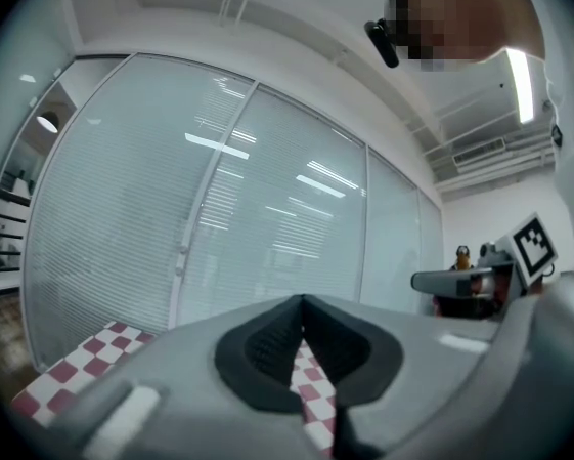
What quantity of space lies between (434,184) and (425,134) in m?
0.91

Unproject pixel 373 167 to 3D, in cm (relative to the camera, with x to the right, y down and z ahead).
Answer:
(82.4, -58.9, 126.6)

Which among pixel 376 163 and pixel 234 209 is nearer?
pixel 234 209

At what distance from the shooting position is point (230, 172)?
30.45 inches

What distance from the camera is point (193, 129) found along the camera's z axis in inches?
27.34

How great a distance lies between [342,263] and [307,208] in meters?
0.44

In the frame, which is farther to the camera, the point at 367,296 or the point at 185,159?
the point at 367,296

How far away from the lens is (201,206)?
69.9cm

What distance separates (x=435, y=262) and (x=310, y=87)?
2732 millimetres

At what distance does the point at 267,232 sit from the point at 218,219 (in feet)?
0.86

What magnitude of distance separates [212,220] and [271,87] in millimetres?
1074

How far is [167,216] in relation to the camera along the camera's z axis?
0.63 meters

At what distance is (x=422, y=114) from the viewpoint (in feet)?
4.50

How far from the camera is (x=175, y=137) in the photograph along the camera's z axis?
653 millimetres

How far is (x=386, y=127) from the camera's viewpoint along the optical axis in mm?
1490

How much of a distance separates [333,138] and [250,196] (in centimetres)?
86.8

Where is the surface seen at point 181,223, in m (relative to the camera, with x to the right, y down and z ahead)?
(-0.493, -0.023, 0.650)

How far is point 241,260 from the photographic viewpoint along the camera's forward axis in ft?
2.50

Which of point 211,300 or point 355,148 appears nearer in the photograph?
point 211,300

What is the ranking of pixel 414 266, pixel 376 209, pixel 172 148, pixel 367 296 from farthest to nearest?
pixel 414 266, pixel 376 209, pixel 367 296, pixel 172 148

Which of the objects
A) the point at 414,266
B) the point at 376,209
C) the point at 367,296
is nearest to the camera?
the point at 367,296

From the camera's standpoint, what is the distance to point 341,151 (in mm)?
1131

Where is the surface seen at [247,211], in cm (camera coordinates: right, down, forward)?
(-21.0, -9.5, 79.5)
